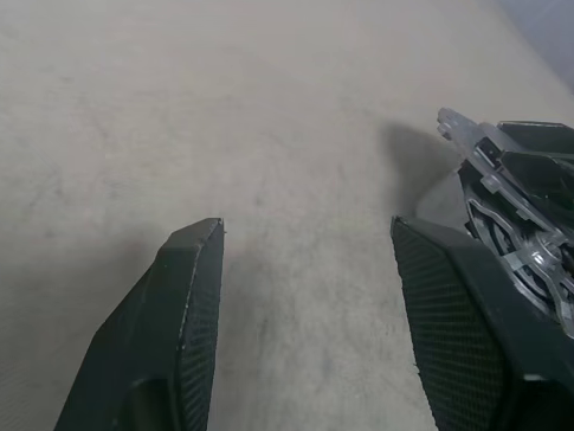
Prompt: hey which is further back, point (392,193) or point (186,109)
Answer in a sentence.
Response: The more distant is point (392,193).

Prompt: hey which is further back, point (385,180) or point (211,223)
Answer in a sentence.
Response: The more distant is point (385,180).

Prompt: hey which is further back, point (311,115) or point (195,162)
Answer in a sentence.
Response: The more distant is point (311,115).

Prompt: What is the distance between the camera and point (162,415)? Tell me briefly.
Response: About 6.3 centimetres from the camera.

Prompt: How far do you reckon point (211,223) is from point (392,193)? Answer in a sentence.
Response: The distance is about 12.0 centimetres.

